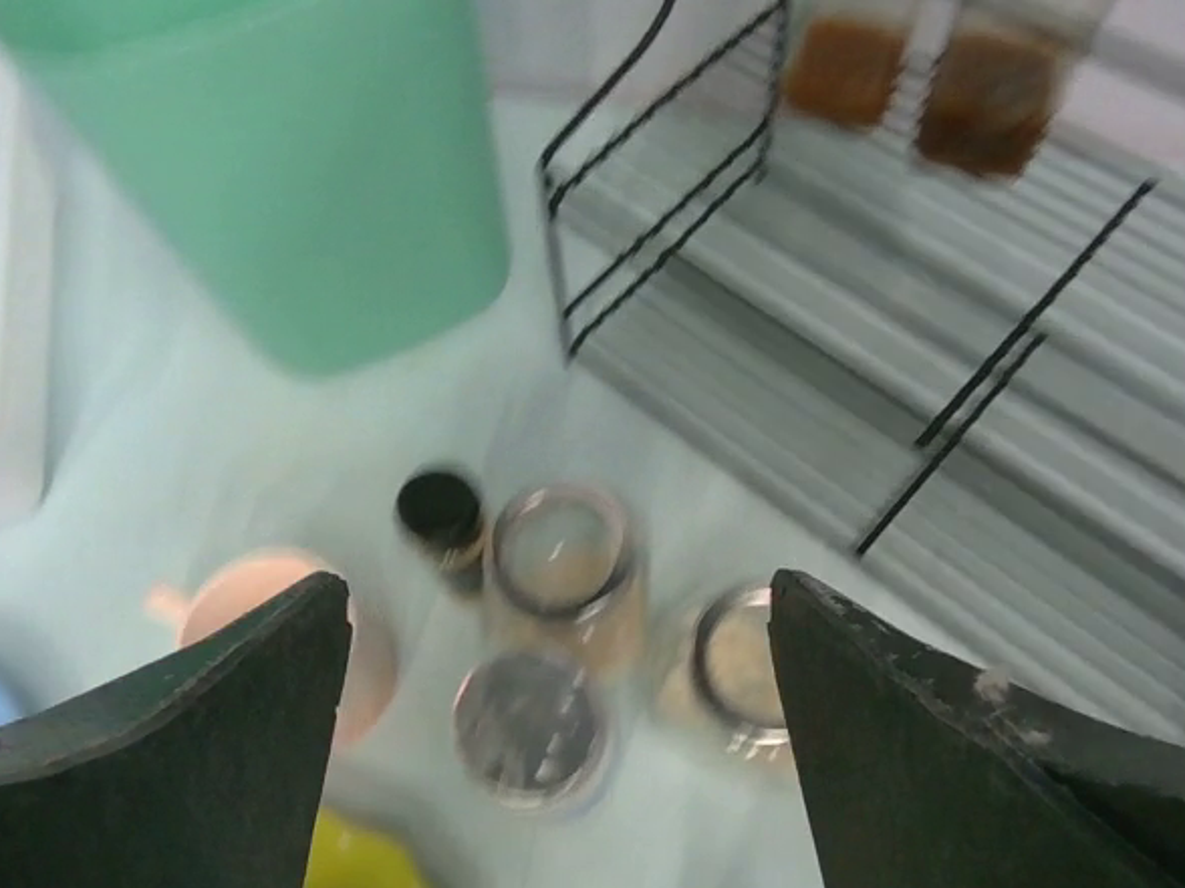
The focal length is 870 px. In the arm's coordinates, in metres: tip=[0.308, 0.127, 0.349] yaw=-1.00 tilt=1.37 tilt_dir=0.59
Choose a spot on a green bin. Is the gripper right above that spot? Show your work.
Green bin: pixel (279, 115)
Going straight down, the gripper lands at: (638, 819)
Offset right in the image ≈ -0.131 m
Offset up in the image ≈ 0.255 m
Image right, in the arm's axes = (cos(yaw), sin(yaw)) = (cos(-1.00), sin(-1.00)) = (0.540, -0.841)
Image up, in the arm's axes = (-sin(yaw), cos(yaw)) = (0.841, 0.540)
Move = offset right · image right + offset up · image up = -0.131 · (0.540, -0.841) + 0.255 · (0.841, 0.540) = (0.144, 0.248) m
Target = tip + move = (0.308, 0.127) + (0.144, 0.248) = (0.452, 0.375) m
Distance to move = √(0.144² + 0.248²) = 0.287 m
Lined up (within 0.02 m)? 0.287 ≥ 0.02, so no
